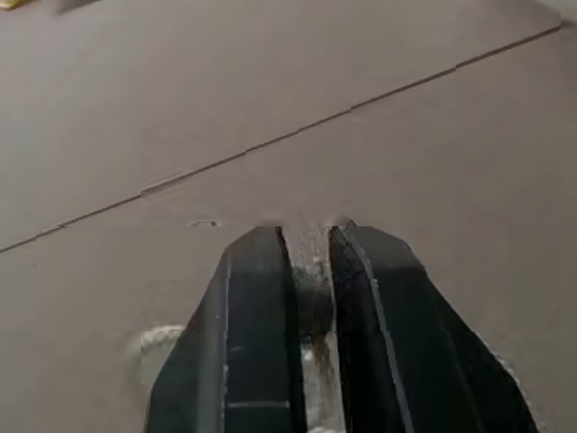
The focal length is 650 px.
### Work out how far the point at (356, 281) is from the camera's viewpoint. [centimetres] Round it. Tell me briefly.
8 cm.

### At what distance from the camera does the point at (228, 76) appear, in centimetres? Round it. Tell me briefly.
Somewhere near 20 cm.

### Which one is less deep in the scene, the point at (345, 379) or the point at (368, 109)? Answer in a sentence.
It's the point at (345, 379).

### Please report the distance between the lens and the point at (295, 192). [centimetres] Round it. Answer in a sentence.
It's roughly 16 cm from the lens.

